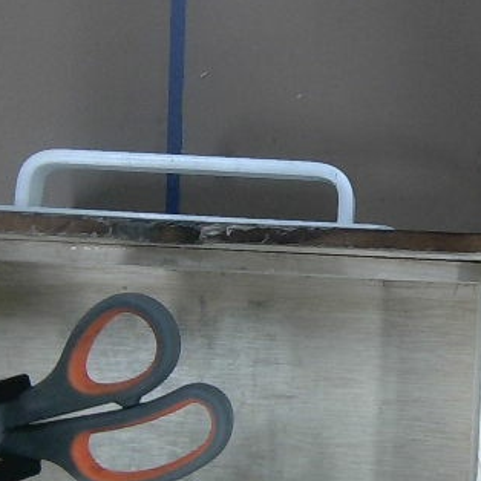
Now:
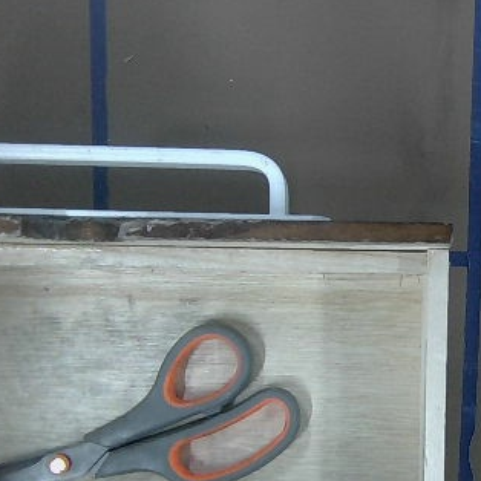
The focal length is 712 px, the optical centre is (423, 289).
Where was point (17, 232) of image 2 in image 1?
[107, 233]
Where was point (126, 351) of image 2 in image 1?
[196, 349]
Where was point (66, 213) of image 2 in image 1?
[150, 216]
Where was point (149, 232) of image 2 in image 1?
[228, 236]
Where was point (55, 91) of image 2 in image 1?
[135, 103]
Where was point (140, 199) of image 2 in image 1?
[209, 207]
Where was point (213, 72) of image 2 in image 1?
[282, 88]
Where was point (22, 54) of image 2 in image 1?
[106, 68]
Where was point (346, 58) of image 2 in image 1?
[409, 77]
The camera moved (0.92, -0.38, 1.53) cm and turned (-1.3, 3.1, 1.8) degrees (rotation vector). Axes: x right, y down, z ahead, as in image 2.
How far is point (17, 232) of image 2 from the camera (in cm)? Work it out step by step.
Match in image 1: (107, 233)
Lens distortion: small
Corrected for the turn = (107, 233) rotated by (1.3, -3.1, -1.8) degrees = (57, 226)
Parallax in x = 57 - 17 = 40 px
Pixels from centre = 57 - 423 = -366 px
Depth = (focal length · move right - pixels from centre · move ahead) / parallax = (712 · 0.92 - (-366) · 1.53) / 40 = (655.04 - (-559.98)) / 40 = 1215.02 / 40 = 30.4 cm
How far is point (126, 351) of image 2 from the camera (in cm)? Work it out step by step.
Match in image 1: (196, 349)
Lens distortion: small
Corrected for the turn = (196, 349) rotated by (1.3, -3.1, -1.8) degrees = (155, 342)
Parallax in x = 155 - 126 = 29 px
Pixels from centre = 155 - 423 = -268 px
Depth = (focal length · move right - pixels from centre · move ahead) / parallax = (712 · 0.92 - (-268) · 1.53) / 29 = (655.04 - (-410.04)) / 29 = 1065.08 / 29 = 36.7 cm
